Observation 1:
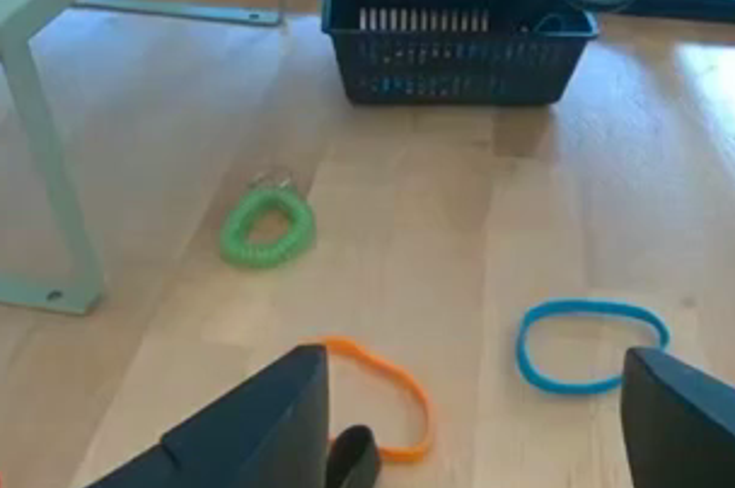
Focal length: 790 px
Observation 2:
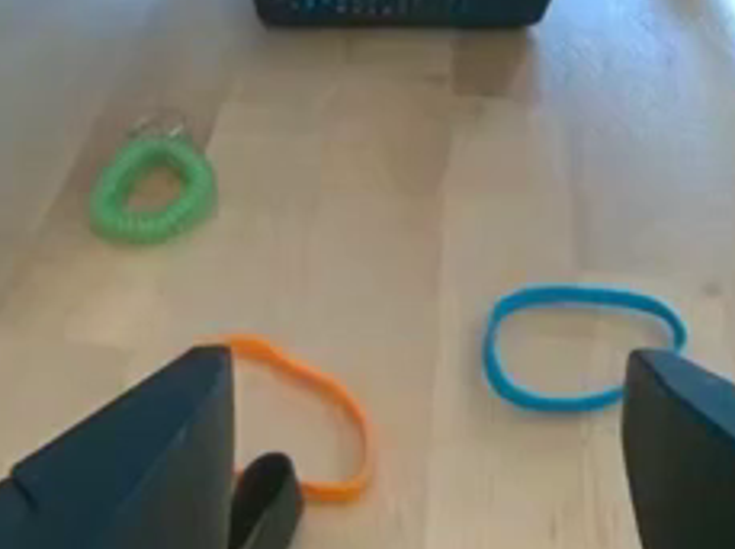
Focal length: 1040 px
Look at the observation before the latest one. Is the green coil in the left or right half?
left
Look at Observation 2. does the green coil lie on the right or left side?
left
